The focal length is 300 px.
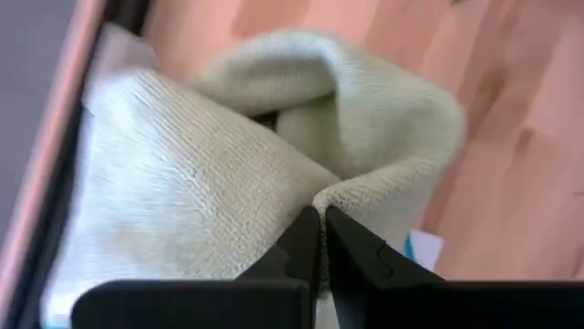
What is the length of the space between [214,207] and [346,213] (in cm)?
5.4

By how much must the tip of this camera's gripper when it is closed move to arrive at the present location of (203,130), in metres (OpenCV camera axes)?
(-0.050, -0.035, 0.019)

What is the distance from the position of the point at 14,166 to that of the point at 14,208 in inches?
1.17

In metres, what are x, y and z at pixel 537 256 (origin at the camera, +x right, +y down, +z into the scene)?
(0.188, 0.069, 0.227)

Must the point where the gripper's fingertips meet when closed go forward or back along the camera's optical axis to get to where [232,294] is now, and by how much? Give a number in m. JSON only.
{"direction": "back", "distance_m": 0.075}

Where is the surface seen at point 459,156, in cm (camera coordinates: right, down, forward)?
(12.2, -0.8, 21.7)

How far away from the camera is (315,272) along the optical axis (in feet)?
0.221

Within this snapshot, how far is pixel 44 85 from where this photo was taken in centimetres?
20.5

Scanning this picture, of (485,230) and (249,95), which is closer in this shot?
(249,95)

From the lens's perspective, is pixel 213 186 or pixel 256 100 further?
pixel 256 100

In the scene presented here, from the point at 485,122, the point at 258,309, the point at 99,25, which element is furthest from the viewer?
the point at 485,122

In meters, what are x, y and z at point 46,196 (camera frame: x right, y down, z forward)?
(-0.163, 0.019, 0.193)

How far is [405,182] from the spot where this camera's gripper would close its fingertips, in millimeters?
38

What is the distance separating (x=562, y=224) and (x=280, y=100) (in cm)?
23.7

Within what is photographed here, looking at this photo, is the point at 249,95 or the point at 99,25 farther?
the point at 99,25

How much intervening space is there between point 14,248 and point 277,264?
0.764 ft

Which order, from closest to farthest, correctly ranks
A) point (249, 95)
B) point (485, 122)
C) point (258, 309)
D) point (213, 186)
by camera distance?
point (258, 309) < point (213, 186) < point (249, 95) < point (485, 122)

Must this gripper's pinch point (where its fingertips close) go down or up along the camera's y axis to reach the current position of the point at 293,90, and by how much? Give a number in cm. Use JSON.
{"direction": "up", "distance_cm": 6.1}

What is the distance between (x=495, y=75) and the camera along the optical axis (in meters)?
0.214

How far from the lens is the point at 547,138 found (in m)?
0.219

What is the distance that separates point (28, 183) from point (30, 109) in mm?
52

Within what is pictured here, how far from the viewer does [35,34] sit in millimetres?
201

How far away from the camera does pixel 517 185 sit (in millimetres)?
221

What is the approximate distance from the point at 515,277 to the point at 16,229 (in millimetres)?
366

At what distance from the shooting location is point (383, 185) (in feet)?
0.375

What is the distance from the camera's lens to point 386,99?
0.135 meters

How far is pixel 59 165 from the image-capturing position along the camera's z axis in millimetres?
192
